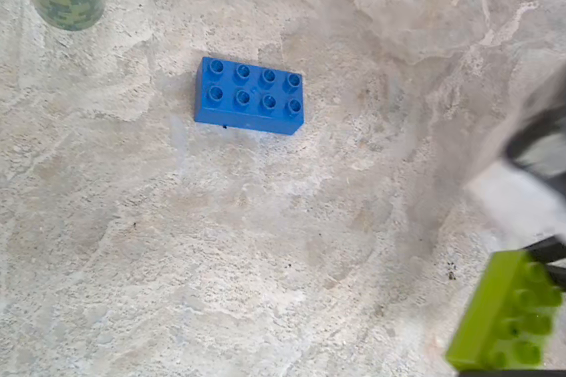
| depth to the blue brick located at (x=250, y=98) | 25.2 centimetres |
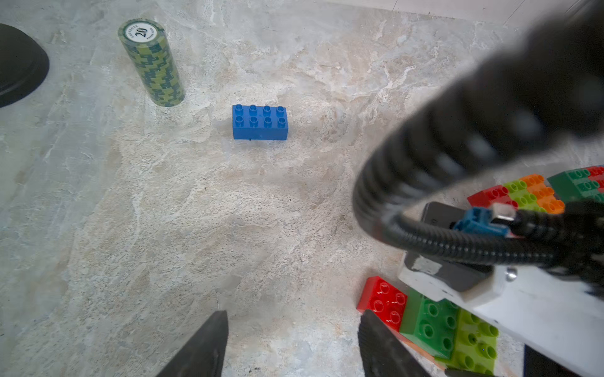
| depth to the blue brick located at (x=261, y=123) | 23.7 centimetres |
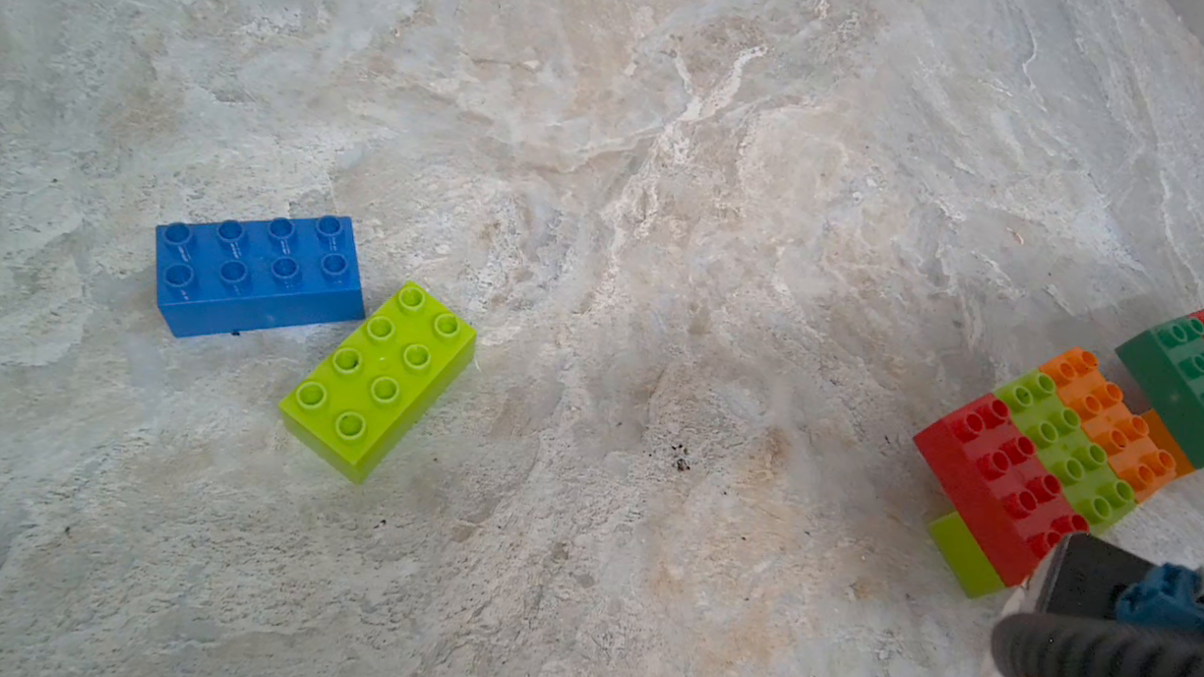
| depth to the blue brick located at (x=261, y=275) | 22.6 centimetres |
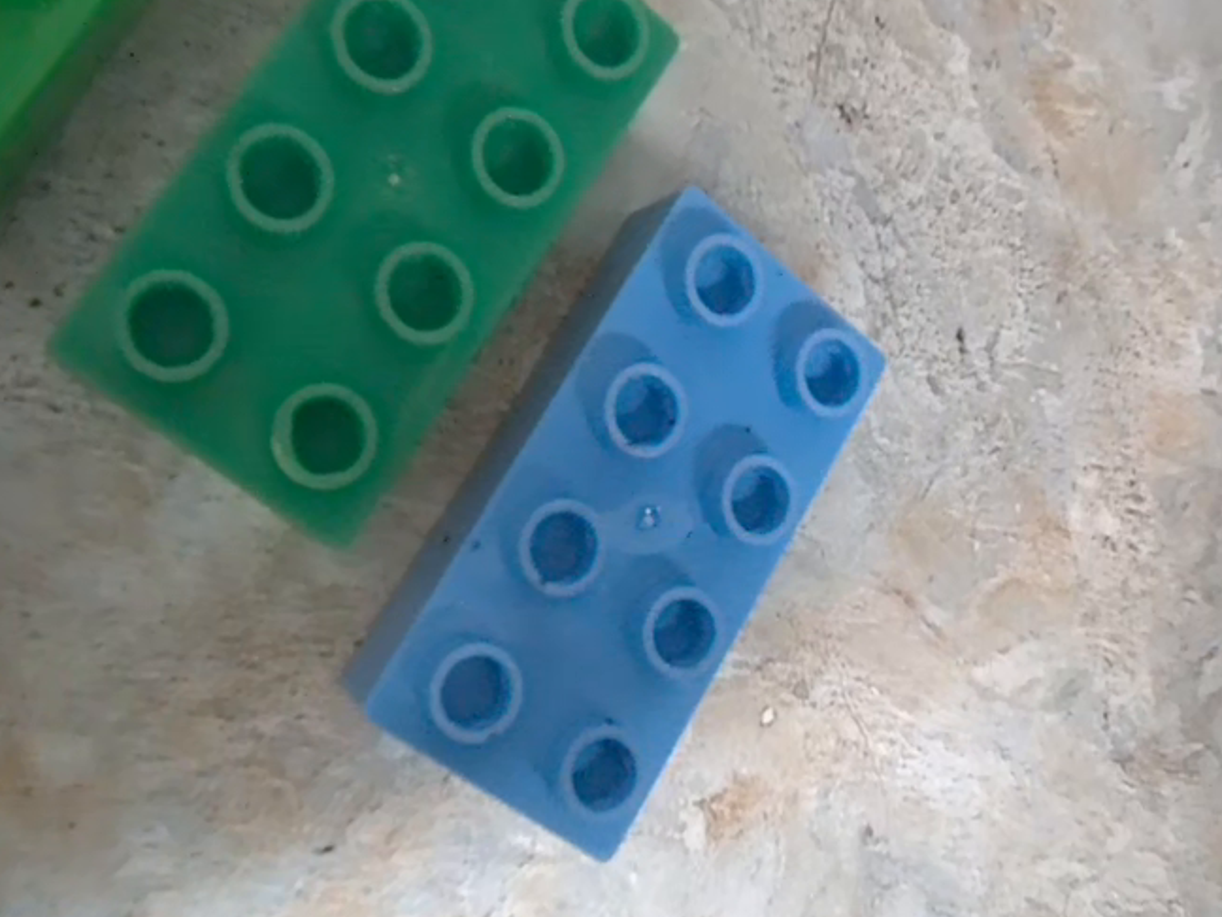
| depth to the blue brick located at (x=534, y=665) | 12.8 centimetres |
